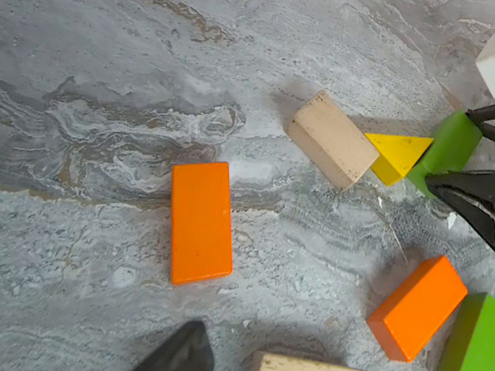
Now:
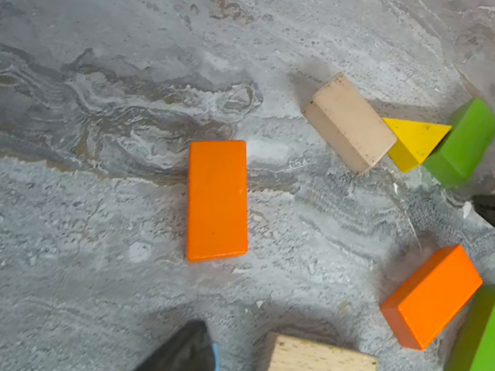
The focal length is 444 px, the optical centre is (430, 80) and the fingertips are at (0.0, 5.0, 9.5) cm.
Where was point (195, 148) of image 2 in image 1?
[178, 171]
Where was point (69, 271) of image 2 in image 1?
[53, 299]
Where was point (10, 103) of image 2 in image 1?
out of view
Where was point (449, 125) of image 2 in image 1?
[431, 138]
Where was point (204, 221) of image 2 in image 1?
[188, 243]
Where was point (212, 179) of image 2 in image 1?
[195, 201]
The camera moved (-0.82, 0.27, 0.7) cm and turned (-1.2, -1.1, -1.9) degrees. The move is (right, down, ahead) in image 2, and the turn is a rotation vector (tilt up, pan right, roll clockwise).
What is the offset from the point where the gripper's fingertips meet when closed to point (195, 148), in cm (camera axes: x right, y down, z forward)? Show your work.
Match in image 1: (178, 171)
Lens distortion: small
Without the rotation = (178, 171) rotated by (1.2, 1.1, 1.9) degrees = (187, 152)
Parallax in x = 187 − 195 = -8 px, too small to triangulate
Estimated depth ≈ 24.4 cm
Right of the camera ≈ -12.9 cm
Down from the camera ≈ 3.5 cm
From the fingertips = (right, down, depth) − fingertips = (-12.9, 3.5, 24.4) − (0.0, 5.0, 9.5) = (-12.9, -1.5, 14.9) cm
Between the fingers? no
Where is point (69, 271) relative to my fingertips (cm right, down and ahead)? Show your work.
Match in image 1: (53, 299)
Lens distortion: small
Without the rotation = (53, 299) rotated by (1.2, 1.1, 1.9) degrees = (64, 272)
Parallax in x = 64 − 69 = -5 px, too small to triangulate
Estimated depth ≈ 22.1 cm
Right of the camera ≈ -18.0 cm
Down from the camera ≈ 8.9 cm
From the fingertips = (right, down, depth) − fingertips = (-18.0, 8.9, 22.1) − (0.0, 5.0, 9.5) = (-18.0, 3.9, 12.6) cm
Between the fingers? no
